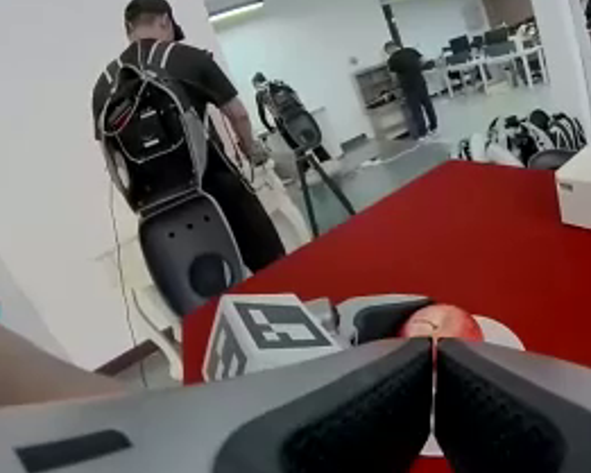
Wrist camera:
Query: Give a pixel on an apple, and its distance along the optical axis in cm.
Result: x=442, y=327, 28 centimeters
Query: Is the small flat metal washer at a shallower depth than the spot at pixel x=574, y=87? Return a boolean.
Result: not in frame
